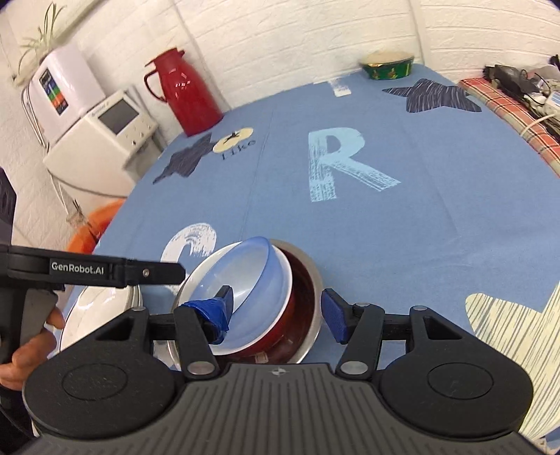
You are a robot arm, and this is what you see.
Q1. Tell me if the point at (357, 190) is nearer to the camera than 190 millimetres.
A: No B: Yes
A1. A: No

Q2. What's the z-distance of the point at (316, 87) from the camera?
A: 678 millimetres B: 312 millimetres C: 1000 millimetres D: 460 millimetres
A2. A: 678 millimetres

Q3. Relative to the camera, is the point at (441, 342) nearer than the point at (298, 161)?
A: No B: Yes
A3. B: Yes

